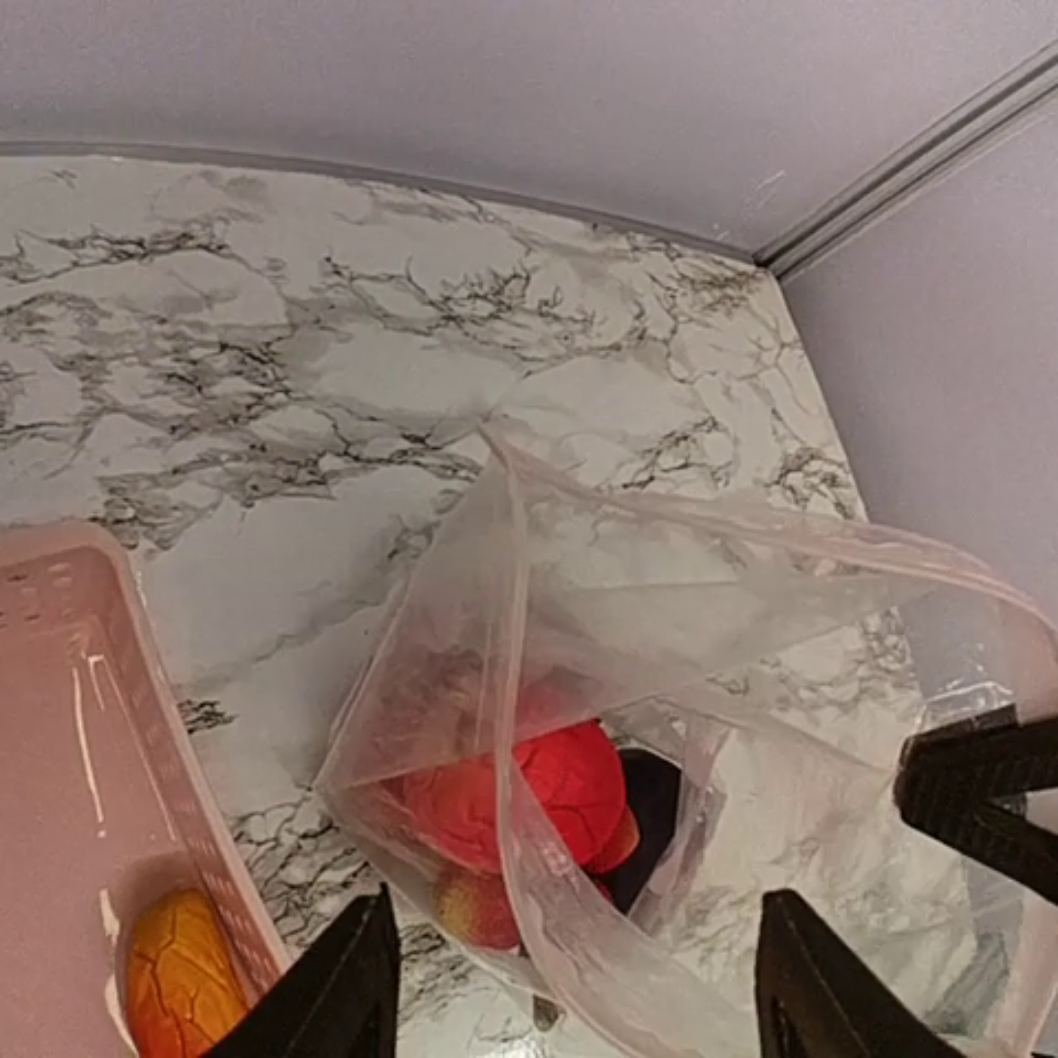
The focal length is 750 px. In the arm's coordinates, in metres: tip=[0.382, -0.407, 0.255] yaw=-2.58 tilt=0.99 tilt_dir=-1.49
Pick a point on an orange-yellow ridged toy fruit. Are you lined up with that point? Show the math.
Orange-yellow ridged toy fruit: at (186, 1001)
Going straight down, the gripper lands at: (247, 860)
Gap right in the image: about -0.030 m
Gap up in the image: about -0.055 m
Image right, in the arm's axes = (cos(yaw), sin(yaw)) = (cos(-2.58), sin(-2.58)) = (-0.846, -0.533)
Image up, in the arm's axes = (-sin(yaw), cos(yaw)) = (0.533, -0.846)
Move = gap right * image right + gap up * image up = -0.030 * (-0.846, -0.533) + (-0.055) * (0.533, -0.846) = (-0.004, 0.063) m
Target = tip + move = (0.382, -0.407) + (-0.004, 0.063) = (0.378, -0.344) m
Length of the move = sqrt((-0.004)^2 + 0.063^2) = 0.063 m
Lined up (within 0.02 m)? 0.063 >= 0.02, so no
